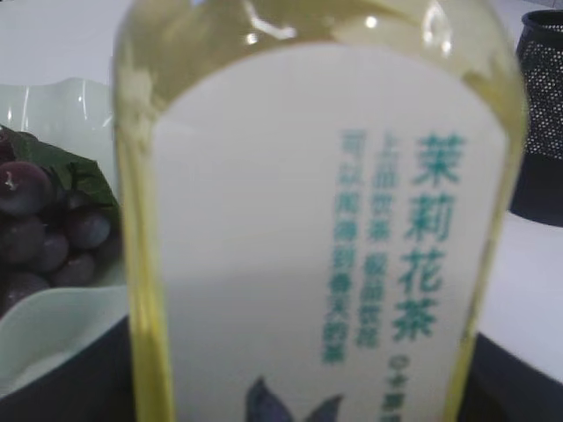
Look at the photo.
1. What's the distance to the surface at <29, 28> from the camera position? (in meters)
The surface at <29, 28> is at a depth of 0.562m.
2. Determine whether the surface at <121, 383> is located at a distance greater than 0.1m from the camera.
No
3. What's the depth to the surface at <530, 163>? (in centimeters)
From the viewpoint of this photo, the surface at <530, 163> is 25.5cm away.
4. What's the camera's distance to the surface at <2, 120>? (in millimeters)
From where the picture was taken, the surface at <2, 120> is about 262mm away.
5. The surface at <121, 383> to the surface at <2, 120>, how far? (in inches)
Going straight from the surface at <121, 383> to the surface at <2, 120> covers 9.7in.
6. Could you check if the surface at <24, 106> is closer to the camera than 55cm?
Yes
